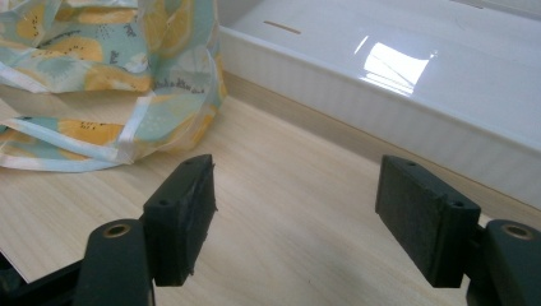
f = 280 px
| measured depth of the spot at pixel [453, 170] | 164 mm. |
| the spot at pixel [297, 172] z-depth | 162 mm. |
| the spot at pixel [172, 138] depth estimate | 164 mm. |
